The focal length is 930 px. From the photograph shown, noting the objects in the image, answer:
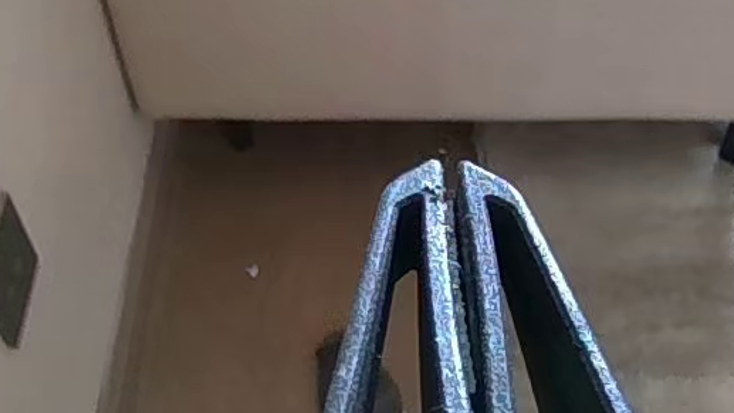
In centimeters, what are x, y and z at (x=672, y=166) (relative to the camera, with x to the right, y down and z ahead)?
(39.2, -4.9, 119.5)

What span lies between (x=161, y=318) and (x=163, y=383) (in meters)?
0.085

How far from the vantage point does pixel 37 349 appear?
0.729m

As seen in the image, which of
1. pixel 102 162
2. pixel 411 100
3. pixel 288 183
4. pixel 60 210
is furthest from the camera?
pixel 288 183

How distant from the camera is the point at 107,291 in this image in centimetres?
93.8

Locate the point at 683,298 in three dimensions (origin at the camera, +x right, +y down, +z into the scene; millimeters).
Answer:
(365, 108, 1068)

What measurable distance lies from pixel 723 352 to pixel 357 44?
20.72 inches

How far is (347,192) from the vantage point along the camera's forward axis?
1174 millimetres

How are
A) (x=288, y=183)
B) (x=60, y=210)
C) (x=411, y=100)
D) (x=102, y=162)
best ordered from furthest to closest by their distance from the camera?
1. (x=288, y=183)
2. (x=411, y=100)
3. (x=102, y=162)
4. (x=60, y=210)

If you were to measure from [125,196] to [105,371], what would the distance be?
0.642 ft

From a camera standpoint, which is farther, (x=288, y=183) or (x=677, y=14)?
(x=288, y=183)

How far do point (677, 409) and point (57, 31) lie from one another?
721mm

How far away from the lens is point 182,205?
1.160 m

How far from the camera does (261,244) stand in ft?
3.684

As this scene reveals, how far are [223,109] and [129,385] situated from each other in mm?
316

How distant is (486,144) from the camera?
1.221m

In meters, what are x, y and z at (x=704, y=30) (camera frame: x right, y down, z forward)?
(0.345, -0.179, 0.954)

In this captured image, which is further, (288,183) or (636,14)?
(288,183)

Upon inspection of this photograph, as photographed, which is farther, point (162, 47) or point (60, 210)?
point (162, 47)

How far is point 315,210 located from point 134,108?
9.92 inches

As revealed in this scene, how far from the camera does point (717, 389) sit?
99.3 cm

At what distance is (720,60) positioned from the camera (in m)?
0.988

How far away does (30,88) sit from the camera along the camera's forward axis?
0.721 metres
